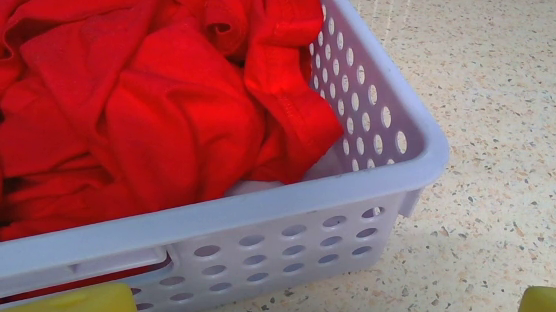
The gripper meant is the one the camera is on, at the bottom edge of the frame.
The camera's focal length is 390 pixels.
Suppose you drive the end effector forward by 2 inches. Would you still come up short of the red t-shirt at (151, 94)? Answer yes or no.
Yes.

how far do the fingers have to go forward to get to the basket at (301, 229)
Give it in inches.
1.7 inches.

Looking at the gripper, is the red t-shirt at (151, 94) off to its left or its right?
Left.

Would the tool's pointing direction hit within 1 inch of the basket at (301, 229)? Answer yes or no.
Yes.

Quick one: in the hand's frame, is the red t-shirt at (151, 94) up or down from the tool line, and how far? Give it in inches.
0.9 inches up.

